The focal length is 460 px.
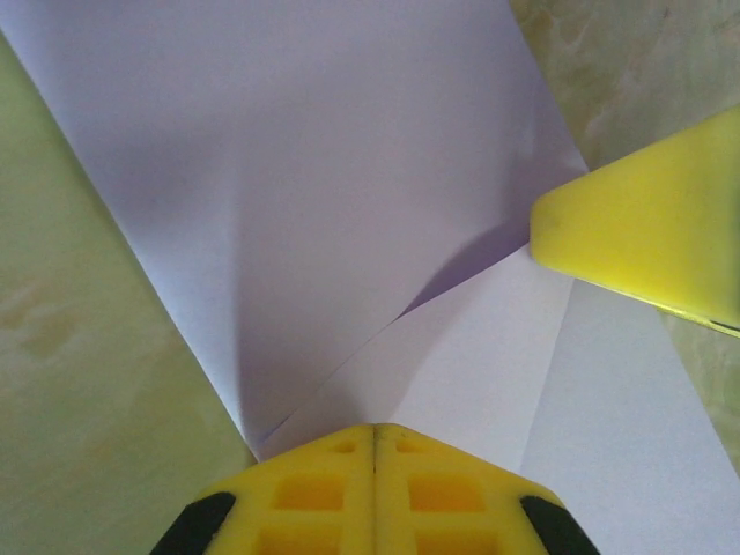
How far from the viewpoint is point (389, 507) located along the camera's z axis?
2.40 inches

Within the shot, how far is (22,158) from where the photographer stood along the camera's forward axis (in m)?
0.061

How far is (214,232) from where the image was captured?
0.076 m

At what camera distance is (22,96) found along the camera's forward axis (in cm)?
6.0

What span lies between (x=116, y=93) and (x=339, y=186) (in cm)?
3.9

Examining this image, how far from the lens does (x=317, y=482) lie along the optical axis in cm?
7.1

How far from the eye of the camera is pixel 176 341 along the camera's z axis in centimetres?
7.3

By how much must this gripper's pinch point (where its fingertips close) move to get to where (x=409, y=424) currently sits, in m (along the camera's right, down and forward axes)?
(0.008, 0.003, 0.006)

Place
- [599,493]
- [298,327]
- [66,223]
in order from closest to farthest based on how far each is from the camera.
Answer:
[66,223] → [298,327] → [599,493]

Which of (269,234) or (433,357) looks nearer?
(269,234)

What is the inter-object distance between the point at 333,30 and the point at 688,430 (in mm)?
201

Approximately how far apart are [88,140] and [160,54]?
0.017m

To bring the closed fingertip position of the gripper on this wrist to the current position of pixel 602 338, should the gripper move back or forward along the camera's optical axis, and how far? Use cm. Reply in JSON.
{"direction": "forward", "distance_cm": 4.8}

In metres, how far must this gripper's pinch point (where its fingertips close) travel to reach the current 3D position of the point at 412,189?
0.049

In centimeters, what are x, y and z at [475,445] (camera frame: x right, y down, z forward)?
(2.7, 4.3, 11.4)

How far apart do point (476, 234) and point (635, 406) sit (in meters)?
0.099

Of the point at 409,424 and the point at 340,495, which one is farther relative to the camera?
the point at 409,424

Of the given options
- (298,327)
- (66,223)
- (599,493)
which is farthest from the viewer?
(599,493)

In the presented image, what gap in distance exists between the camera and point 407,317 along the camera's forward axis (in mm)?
99

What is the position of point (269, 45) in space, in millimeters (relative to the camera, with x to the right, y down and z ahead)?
(-17, -40, 79)

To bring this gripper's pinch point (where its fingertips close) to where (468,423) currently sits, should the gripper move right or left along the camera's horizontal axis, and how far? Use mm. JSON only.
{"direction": "right", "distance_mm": 23}

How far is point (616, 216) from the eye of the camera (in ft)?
0.285

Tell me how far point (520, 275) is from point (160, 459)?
3.62 inches

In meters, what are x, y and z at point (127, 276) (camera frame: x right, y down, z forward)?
(-0.037, 0.000, 0.069)

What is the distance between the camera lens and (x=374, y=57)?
0.091 metres

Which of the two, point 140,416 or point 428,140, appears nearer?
point 140,416

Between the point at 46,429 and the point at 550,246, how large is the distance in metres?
0.101
